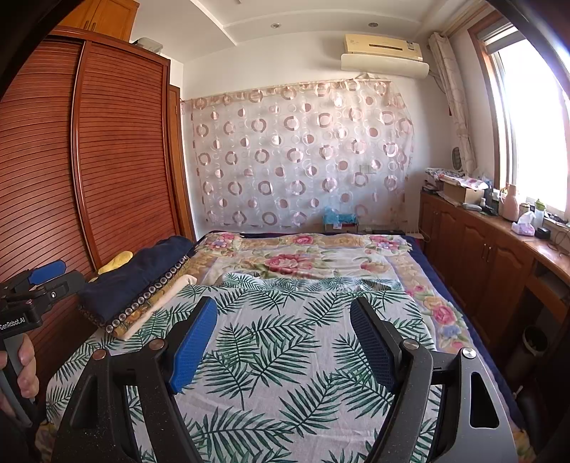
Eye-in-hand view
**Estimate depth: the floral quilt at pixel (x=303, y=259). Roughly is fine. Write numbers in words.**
Four feet.

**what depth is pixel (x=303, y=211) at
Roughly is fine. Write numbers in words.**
Seven feet.

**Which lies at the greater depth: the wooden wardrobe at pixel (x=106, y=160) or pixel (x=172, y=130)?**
Pixel (x=172, y=130).

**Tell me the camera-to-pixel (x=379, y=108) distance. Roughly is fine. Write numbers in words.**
Five feet.

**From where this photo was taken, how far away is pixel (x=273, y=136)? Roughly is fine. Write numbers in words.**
Six feet.

